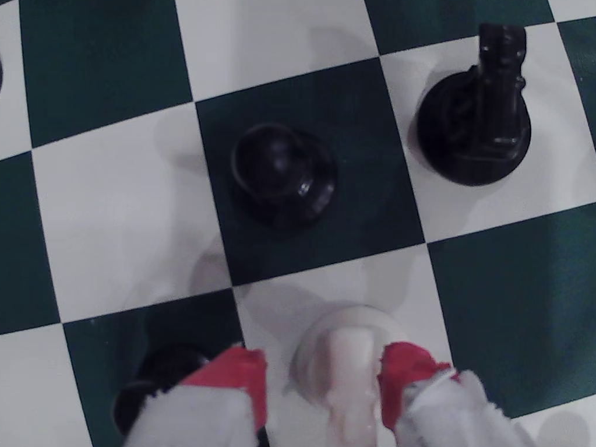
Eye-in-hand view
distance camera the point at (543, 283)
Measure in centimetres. It's 13.0 cm away.
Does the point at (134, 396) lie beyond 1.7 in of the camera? Yes.
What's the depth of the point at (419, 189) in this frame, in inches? Roughly 5.3 in from the viewpoint.
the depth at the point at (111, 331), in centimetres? It's roughly 13.9 cm from the lens.
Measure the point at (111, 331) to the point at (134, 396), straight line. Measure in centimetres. 3.2 cm
